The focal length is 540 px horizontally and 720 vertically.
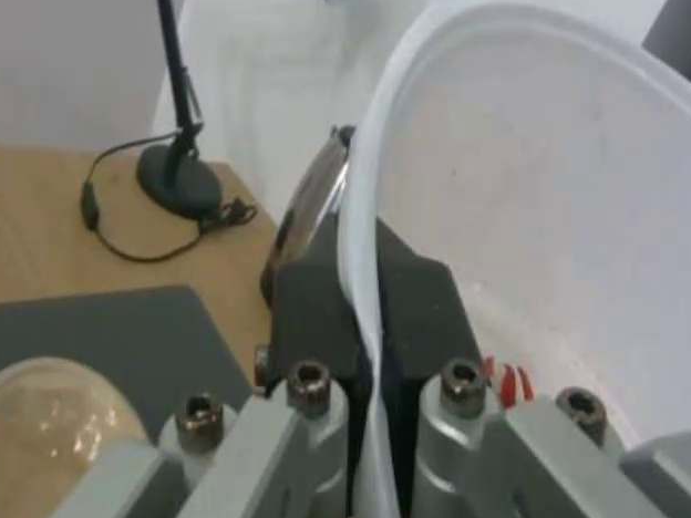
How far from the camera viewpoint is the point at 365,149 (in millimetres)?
128

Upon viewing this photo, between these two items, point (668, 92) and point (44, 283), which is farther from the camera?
point (44, 283)

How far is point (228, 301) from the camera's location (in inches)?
30.26

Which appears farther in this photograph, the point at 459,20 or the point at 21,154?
the point at 21,154

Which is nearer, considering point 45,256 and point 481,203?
point 481,203

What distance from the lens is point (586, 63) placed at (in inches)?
7.93

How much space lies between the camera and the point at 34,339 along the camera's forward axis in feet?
1.751

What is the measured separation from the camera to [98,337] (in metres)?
0.583

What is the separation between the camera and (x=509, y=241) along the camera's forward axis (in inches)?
8.71

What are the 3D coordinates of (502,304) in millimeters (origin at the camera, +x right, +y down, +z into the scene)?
(65, 14, 229)

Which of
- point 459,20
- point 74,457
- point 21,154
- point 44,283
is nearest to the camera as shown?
point 459,20

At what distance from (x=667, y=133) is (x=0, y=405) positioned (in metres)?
0.449

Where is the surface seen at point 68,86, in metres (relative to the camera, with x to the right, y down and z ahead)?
(-0.616, -0.287, 1.144)

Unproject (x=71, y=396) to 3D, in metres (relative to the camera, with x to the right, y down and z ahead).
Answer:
(-0.237, 0.090, 0.448)

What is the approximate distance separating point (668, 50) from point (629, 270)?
0.588 meters

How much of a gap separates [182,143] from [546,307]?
75.5 centimetres

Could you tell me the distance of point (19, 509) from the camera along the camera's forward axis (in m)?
0.385

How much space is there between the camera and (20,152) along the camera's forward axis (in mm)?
736

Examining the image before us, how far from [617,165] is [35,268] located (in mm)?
612

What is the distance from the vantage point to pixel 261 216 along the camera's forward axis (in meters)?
1.001

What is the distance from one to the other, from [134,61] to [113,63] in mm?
47

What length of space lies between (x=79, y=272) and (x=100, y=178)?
0.196 m

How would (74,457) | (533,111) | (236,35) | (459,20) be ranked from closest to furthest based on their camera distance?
1. (459,20)
2. (533,111)
3. (74,457)
4. (236,35)
